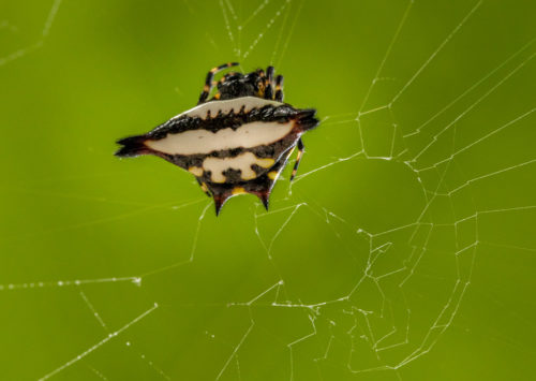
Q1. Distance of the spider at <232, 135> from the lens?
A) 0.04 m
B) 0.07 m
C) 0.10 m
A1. A)

